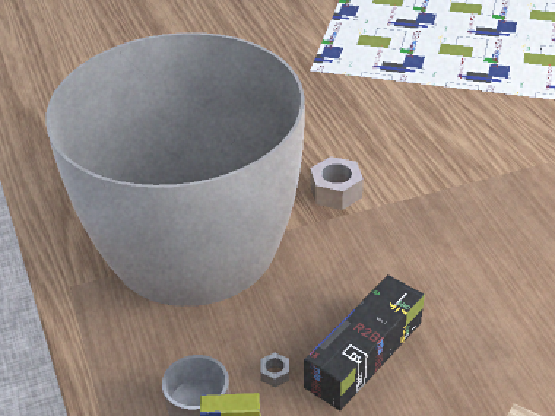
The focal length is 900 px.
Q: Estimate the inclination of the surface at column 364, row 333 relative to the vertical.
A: 90 degrees.
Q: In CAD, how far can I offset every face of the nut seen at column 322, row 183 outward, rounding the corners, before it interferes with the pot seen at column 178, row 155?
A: 3.4 cm.
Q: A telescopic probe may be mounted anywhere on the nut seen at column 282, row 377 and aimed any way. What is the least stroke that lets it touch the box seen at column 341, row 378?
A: 1.2 cm.
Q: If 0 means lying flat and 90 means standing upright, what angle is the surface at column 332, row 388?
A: 90 degrees.
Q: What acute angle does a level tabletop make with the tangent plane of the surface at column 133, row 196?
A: 89 degrees.
